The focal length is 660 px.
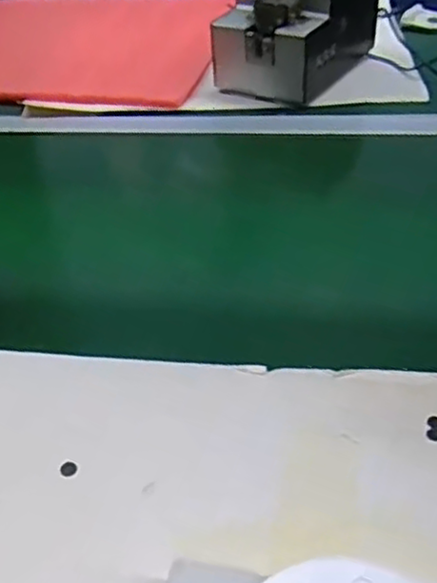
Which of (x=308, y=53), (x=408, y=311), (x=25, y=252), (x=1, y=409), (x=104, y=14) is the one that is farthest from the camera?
(x=25, y=252)

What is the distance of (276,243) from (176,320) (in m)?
0.270

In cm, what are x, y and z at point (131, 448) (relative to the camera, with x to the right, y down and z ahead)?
(-5.5, 10.0, 40.8)

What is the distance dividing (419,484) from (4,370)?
290mm

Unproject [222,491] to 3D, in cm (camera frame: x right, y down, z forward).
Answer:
(0.2, 11.9, 38.2)

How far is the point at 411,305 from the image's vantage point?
4.111ft

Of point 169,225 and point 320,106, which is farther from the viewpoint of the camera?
point 169,225

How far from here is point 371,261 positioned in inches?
50.38

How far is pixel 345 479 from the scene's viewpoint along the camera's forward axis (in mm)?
388

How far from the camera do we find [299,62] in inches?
30.50

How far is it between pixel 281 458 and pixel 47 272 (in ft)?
3.603

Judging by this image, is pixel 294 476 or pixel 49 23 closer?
pixel 294 476

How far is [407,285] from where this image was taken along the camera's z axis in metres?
1.256

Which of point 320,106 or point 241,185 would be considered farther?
point 241,185

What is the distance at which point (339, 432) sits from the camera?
412 mm

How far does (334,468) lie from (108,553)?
14.3cm

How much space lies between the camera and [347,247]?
1.293 m

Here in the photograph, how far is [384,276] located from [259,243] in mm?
248

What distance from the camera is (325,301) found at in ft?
4.333

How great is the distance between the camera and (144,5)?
41.67 inches

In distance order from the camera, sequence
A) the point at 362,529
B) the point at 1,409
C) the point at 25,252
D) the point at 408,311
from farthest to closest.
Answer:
the point at 25,252, the point at 408,311, the point at 1,409, the point at 362,529

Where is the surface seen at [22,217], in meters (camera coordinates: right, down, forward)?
(-0.407, -0.152, 1.371)

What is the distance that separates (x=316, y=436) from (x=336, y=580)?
20.5 cm
